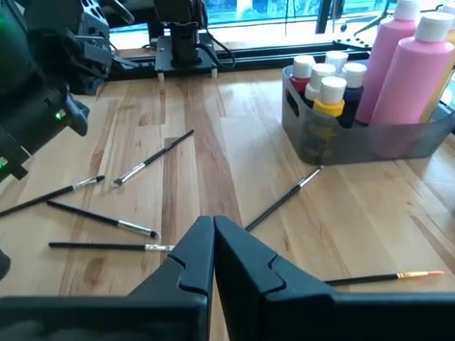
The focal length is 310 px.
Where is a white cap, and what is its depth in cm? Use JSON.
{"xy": [435, 24], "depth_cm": 30.2}
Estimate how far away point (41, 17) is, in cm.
21.1
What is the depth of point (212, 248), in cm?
8.0
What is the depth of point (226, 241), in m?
0.09
